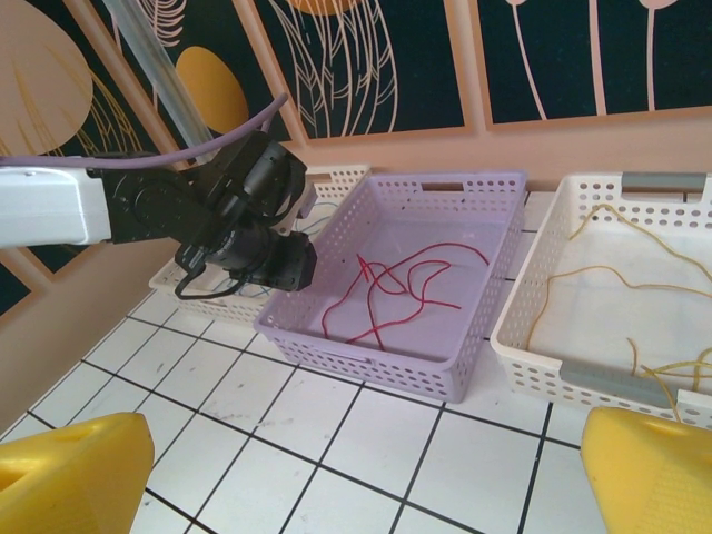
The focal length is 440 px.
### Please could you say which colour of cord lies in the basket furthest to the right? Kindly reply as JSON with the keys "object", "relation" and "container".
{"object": "yellow cords", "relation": "in", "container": "white basket on the right"}

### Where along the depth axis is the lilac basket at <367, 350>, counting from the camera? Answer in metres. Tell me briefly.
0.450 m from the camera.

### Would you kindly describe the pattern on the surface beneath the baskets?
It has a grid of white tiles separated by dark lines.

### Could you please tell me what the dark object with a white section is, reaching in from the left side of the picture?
It appears to be a robot arm, with a black end and a white section.

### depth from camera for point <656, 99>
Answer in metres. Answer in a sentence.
It's 0.537 m away.

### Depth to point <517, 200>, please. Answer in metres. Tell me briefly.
Depth: 0.559 m.

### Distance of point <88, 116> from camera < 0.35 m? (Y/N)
N

